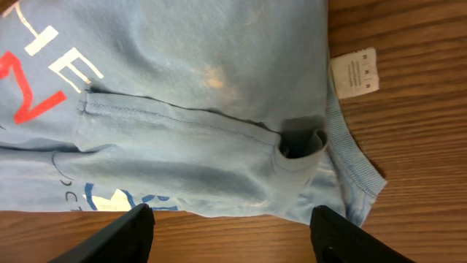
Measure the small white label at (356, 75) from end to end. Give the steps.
True span ≈ 2.5 cm
Endpoints: (352, 53), (361, 94)
Span in the image = √((361 − 352)² + (94 − 53)²) = 42 px
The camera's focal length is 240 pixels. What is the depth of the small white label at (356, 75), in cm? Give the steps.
Distance from the camera = focal length × true span / span in the image = 240 × 2.5 / 42 = 14.3 cm
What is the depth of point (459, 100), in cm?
13.1
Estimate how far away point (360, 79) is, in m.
0.14
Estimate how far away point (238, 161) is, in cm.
17.3
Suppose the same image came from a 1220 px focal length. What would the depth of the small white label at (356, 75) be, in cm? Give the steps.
Distance from the camera = focal length × true span / span in the image = 1220 × 2.5 / 42 = 72.6 cm
